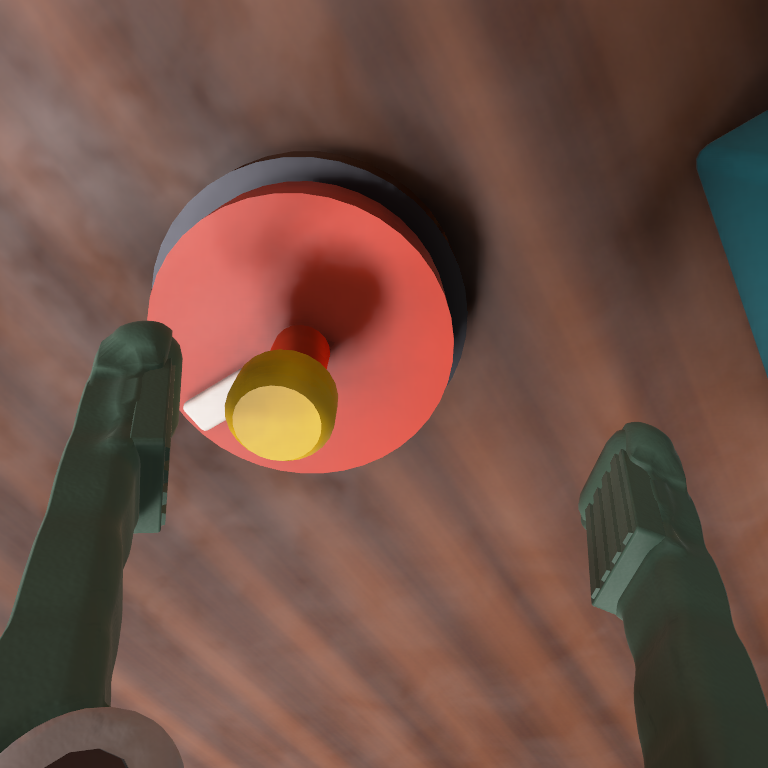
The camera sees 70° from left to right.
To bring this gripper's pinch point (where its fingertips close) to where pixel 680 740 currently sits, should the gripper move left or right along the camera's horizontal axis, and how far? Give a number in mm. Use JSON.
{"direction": "right", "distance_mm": 37}

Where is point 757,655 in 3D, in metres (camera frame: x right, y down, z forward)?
(0.205, 0.149, 0.303)

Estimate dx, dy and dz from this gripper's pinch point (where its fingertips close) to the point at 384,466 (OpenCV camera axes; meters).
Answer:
(-0.002, 0.027, 0.109)

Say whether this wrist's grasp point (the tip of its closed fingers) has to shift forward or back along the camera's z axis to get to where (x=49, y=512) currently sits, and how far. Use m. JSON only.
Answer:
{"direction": "back", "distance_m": 0.059}

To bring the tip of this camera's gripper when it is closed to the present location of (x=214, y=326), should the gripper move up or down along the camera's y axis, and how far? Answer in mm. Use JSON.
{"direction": "up", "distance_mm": 27}

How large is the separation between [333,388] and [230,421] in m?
0.027

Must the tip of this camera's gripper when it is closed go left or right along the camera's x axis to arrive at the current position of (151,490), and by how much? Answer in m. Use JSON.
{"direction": "left", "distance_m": 0.043}

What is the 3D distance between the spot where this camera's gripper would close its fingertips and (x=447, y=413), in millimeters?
99

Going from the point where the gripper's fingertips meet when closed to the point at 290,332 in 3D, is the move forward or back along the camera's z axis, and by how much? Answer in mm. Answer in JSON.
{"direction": "forward", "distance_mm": 30}

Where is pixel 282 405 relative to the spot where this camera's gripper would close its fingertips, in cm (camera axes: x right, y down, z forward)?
(-2.7, -0.4, -0.1)

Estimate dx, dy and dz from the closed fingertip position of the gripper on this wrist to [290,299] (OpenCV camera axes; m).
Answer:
(-0.031, -0.035, 0.031)

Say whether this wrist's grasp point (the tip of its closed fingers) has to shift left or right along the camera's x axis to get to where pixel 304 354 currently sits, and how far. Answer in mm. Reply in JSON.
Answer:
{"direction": "left", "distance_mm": 23}

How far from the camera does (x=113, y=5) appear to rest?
165 millimetres

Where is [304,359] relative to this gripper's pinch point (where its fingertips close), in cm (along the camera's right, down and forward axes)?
(-2.3, -1.6, 0.5)

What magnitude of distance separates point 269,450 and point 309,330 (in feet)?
0.143

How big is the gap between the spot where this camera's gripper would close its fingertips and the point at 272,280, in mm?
61

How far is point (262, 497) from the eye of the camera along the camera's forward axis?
25.4 cm

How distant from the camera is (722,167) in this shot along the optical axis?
165mm

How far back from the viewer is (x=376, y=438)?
7.47 inches

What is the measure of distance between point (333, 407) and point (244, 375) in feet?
0.076
